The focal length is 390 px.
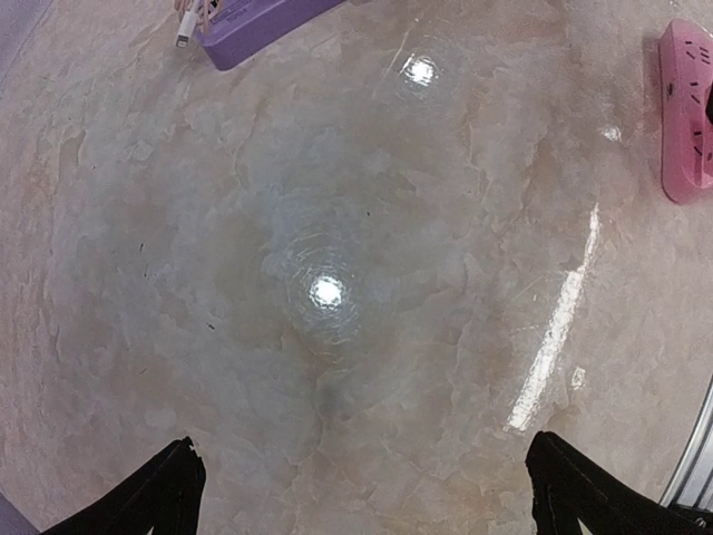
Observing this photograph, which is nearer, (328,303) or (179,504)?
(179,504)

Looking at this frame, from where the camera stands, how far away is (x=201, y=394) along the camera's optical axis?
21.8 cm

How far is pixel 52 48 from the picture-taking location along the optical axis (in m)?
0.266

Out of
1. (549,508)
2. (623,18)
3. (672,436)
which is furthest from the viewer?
(623,18)

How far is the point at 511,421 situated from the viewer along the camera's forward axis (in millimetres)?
202

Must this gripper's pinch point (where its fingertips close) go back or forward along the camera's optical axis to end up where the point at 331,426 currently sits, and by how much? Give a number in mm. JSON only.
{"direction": "forward", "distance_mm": 116}

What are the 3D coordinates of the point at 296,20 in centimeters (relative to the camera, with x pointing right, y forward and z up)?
(-4.2, 23.2, 17.0)

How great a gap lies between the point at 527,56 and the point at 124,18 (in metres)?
0.334

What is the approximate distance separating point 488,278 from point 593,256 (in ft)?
0.228

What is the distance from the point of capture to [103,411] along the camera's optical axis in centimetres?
22.3

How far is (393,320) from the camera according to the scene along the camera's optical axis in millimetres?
214

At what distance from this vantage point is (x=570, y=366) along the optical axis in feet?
0.664

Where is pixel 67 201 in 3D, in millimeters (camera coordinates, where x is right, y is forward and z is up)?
(-222, 242, 51)

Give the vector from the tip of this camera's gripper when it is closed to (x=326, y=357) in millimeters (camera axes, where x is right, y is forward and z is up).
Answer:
(-18, 120, 1)

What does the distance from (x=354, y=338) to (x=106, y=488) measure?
22.2 cm

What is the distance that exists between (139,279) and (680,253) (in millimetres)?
358

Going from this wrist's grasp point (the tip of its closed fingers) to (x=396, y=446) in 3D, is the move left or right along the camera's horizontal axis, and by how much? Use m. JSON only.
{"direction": "right", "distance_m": 0.020}

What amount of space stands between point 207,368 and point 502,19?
0.305m

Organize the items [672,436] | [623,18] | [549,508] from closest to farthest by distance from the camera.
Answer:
1. [549,508]
2. [672,436]
3. [623,18]

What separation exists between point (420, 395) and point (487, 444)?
1.98 inches

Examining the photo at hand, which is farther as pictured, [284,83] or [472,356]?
[284,83]

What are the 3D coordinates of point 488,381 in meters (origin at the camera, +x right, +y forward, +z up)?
(0.073, 0.206, -0.063)

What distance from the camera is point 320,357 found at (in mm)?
215

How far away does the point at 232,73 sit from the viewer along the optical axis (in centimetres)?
23.9

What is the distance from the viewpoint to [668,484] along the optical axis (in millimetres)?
185

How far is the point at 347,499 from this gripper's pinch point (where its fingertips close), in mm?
140

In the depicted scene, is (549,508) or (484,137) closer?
(549,508)
